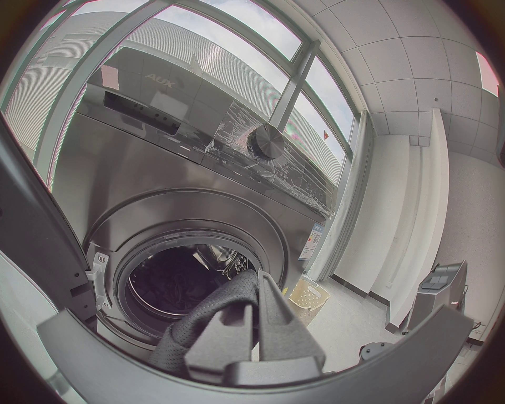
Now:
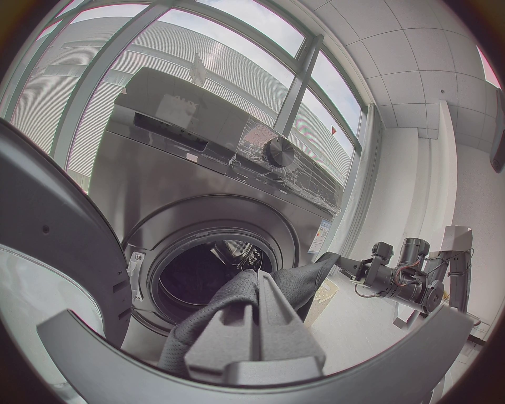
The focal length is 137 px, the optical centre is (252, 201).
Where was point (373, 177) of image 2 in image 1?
[363, 183]
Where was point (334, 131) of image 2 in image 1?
[326, 136]
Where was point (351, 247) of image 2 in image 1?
[341, 253]
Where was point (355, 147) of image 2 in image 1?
[347, 153]
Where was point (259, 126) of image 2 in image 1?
[244, 112]
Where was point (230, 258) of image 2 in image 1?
[214, 264]
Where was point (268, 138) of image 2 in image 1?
[254, 125]
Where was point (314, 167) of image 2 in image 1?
[307, 164]
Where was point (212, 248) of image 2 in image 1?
[195, 253]
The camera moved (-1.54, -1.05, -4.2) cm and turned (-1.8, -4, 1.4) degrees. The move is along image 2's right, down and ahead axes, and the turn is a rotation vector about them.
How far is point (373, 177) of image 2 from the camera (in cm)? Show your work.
Same point in image 1: (363, 183)
Lens distortion: too large to triangulate
Depth by eye ≈ 175.1 cm
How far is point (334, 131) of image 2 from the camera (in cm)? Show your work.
Same point in image 1: (326, 136)
Lens distortion: too large to triangulate
Depth by eye ≈ 147.2 cm
